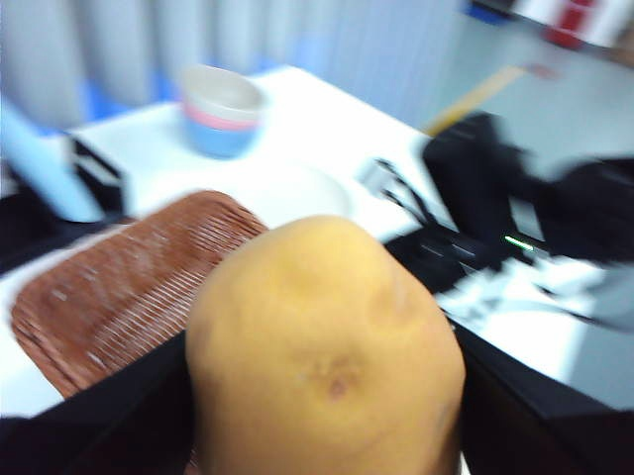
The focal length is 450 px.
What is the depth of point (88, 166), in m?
0.61
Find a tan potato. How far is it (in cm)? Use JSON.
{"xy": [321, 351], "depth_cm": 7.9}
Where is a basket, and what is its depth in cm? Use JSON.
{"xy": [119, 287], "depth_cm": 45.9}
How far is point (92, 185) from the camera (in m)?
0.61
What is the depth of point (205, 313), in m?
0.09
